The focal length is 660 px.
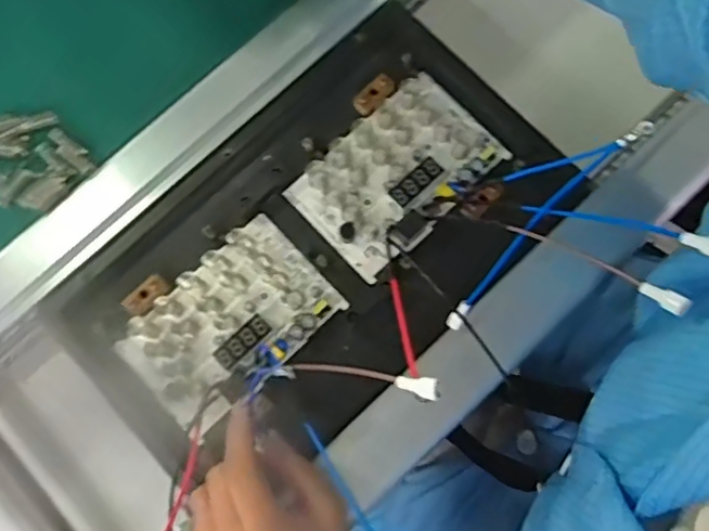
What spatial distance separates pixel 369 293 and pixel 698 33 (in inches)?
10.04

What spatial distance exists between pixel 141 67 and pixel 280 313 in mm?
257

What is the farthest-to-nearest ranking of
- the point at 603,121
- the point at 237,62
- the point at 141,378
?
the point at 603,121
the point at 237,62
the point at 141,378

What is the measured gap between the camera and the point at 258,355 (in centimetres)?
44.3

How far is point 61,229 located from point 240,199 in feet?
0.427

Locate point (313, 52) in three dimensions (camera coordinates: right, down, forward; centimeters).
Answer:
(-3.2, -16.5, 51.3)

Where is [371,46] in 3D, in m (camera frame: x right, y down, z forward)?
(0.012, -0.160, 0.483)

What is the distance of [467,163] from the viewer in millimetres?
469

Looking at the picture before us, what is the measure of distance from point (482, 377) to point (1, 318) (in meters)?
0.332

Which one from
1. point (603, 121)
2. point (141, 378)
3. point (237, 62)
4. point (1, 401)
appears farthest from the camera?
point (603, 121)

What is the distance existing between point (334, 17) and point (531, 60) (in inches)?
8.05

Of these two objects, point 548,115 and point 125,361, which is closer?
point 125,361

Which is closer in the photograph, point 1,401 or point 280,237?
point 280,237

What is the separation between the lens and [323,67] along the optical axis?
1.592 ft

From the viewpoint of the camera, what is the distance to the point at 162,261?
452 mm

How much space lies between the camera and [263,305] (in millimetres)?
456

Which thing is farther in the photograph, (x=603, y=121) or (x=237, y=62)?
(x=603, y=121)

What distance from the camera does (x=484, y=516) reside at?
0.562 metres

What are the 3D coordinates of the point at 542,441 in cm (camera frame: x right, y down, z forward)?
(15.4, 14.4, 54.1)

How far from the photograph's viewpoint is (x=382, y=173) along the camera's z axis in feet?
1.547

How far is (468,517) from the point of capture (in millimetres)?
576

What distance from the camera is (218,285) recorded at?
0.454 meters

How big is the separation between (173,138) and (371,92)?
0.491ft
